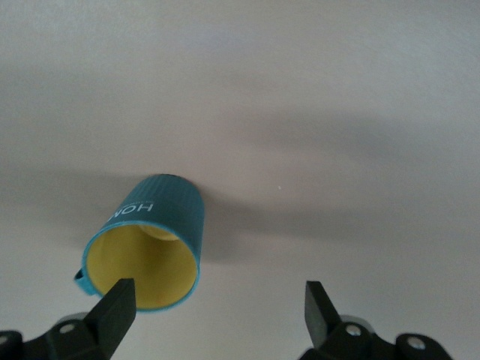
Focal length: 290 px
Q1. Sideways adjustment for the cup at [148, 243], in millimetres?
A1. From here, 81 millimetres left.

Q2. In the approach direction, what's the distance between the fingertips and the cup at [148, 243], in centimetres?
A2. 12.7 centimetres in the pointing direction.

